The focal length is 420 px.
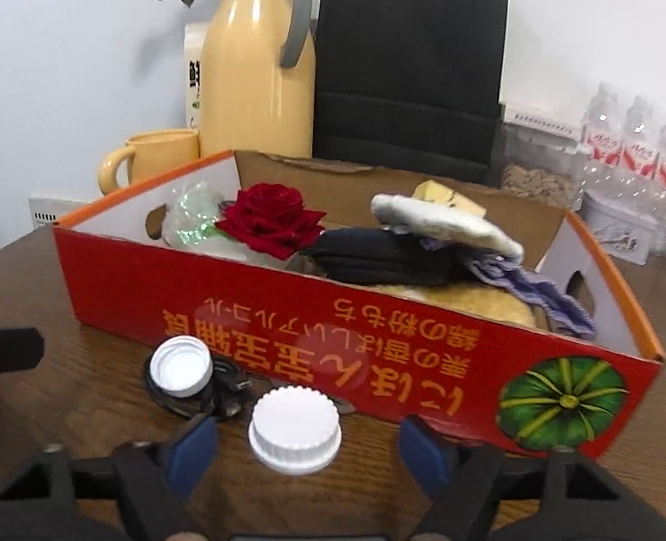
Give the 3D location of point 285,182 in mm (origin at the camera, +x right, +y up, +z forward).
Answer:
(-45, 86, 401)

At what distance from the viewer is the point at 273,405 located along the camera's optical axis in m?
0.175

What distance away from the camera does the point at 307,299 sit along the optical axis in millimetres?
172

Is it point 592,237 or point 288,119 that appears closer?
point 592,237

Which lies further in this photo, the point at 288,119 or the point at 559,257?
the point at 288,119

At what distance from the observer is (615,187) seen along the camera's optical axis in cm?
49.6

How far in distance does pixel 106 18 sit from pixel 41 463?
3.303ft

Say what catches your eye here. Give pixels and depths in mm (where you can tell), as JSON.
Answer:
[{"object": "dark pouch", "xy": [382, 256], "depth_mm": 198}, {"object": "red cardboard box", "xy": [253, 312], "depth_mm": 185}, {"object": "coiled black cable", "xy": [219, 396]}, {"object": "upturned white cap", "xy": [183, 368], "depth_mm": 184}, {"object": "white ribbed cap", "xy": [295, 438], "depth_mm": 160}]

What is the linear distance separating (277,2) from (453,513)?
1.615 feet

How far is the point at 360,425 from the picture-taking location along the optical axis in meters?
0.188

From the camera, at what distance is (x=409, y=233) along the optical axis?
0.196 m

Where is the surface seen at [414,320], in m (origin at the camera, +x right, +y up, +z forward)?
(0.032, -0.019, 0.160)

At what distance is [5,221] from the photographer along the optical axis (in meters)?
1.154

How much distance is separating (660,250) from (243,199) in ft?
2.049

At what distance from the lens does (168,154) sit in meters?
0.458

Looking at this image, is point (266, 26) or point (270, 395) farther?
point (266, 26)

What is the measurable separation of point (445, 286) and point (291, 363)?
0.083m

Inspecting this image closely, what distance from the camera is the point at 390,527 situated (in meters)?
0.140
